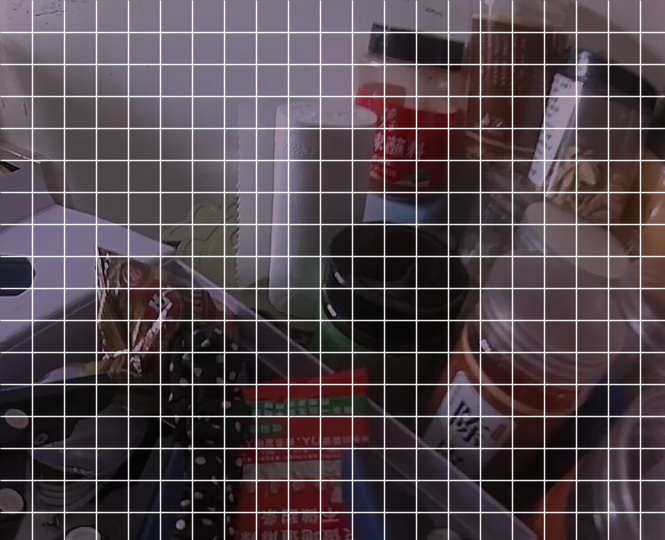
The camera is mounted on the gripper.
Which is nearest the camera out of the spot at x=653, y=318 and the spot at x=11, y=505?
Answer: the spot at x=11, y=505
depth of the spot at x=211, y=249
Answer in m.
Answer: approx. 0.335 meters
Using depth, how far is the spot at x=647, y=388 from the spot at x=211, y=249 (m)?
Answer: approx. 0.294 meters
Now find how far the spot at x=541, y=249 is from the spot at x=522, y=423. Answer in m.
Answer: approx. 0.075 meters
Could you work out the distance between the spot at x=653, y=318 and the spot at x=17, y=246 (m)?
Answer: approx. 0.382 meters
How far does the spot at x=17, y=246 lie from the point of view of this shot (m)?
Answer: approx. 0.278 meters
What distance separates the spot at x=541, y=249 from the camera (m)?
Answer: approx. 0.185 meters
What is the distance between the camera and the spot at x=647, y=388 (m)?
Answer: approx. 0.139 meters
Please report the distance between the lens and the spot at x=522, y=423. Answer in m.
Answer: approx. 0.155 meters
